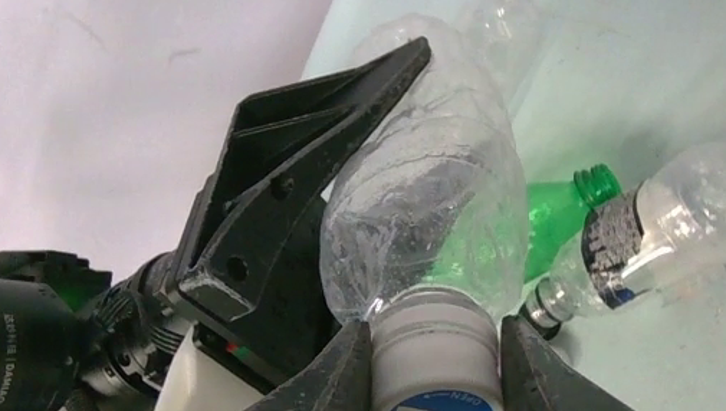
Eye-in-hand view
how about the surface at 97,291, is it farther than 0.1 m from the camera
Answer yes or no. Yes
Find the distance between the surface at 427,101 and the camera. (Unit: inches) 8.6 in
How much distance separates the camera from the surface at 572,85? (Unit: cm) 44.1 cm
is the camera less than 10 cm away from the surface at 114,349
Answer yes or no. No
